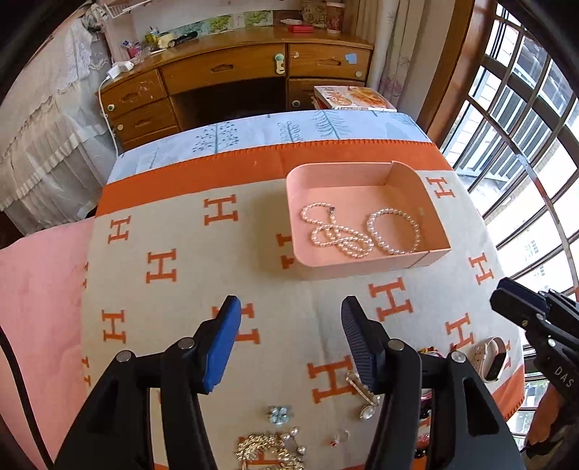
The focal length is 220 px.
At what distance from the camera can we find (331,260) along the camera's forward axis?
9.63 inches

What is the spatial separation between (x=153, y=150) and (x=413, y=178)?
450 mm

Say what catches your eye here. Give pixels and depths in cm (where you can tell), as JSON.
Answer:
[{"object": "magazine", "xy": [355, 98], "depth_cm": 59.5}, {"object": "gold brooch", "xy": [268, 450]}, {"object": "pearl necklace", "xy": [335, 231]}, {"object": "watch", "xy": [498, 365]}, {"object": "pink tray", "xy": [300, 260]}, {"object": "pearl bracelet", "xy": [394, 231]}]

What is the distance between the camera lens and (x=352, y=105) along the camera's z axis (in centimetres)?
57.0

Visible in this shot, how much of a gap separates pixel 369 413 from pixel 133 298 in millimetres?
305

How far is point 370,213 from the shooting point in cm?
27.3

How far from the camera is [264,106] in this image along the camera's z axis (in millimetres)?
976

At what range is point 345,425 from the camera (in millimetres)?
167

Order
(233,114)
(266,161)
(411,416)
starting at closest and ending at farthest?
(411,416), (266,161), (233,114)

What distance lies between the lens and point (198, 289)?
0.765 feet

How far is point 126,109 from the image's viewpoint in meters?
0.643

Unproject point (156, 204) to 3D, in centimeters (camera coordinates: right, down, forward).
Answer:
(-19.8, -6.1, 28.7)

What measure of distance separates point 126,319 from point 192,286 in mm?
107

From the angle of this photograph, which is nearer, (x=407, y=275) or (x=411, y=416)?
(x=411, y=416)

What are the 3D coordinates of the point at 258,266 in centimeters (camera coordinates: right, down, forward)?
(-3.3, 2.4, 24.5)

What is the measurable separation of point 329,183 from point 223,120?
108.4 centimetres

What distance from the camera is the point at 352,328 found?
0.097 m
